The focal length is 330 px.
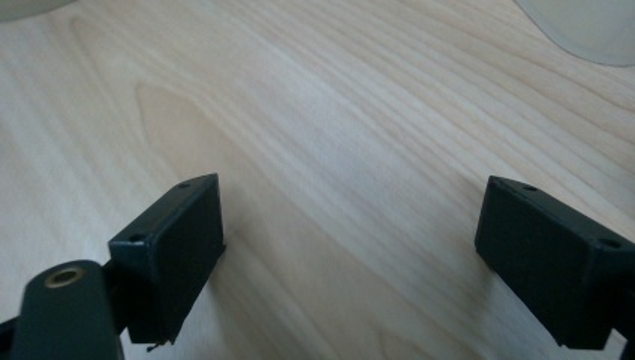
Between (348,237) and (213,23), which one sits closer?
(348,237)

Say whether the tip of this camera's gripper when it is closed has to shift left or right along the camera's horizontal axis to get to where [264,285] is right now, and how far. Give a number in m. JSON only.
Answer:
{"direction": "left", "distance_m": 0.024}

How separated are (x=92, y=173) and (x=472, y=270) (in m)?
0.13

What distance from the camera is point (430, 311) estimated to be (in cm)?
9.3

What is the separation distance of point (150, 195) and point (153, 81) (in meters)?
0.05

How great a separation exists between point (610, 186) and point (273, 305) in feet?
0.39

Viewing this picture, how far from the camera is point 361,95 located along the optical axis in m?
0.13

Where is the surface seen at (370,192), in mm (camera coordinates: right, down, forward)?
(18, 4, 110)

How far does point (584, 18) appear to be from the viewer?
5.34 inches

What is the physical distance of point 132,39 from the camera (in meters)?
0.15

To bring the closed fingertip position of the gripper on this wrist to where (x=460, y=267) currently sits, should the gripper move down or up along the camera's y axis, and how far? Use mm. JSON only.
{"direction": "down", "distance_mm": 20}

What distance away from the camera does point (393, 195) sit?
0.11 metres

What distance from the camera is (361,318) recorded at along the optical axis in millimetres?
92

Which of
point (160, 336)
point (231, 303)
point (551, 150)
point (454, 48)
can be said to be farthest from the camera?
point (454, 48)

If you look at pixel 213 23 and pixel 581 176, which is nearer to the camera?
pixel 581 176

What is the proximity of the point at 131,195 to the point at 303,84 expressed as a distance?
3.00 inches

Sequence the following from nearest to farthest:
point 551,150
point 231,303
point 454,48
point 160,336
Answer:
point 160,336 < point 231,303 < point 551,150 < point 454,48

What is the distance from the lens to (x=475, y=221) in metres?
0.10

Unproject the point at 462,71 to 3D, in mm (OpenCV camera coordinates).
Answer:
(61, -45, 136)

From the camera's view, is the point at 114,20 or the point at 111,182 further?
the point at 114,20

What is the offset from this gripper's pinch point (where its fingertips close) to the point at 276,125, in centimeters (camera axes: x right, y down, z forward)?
(-2.4, -2.7, 1.1)

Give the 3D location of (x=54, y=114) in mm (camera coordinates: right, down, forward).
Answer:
(-104, -26, 128)

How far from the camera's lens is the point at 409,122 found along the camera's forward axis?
0.12 metres

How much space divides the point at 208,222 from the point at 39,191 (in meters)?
0.08

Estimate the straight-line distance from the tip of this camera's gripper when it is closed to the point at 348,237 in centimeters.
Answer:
1.5

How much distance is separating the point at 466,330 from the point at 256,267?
2.46 inches

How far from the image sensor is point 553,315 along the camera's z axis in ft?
0.22
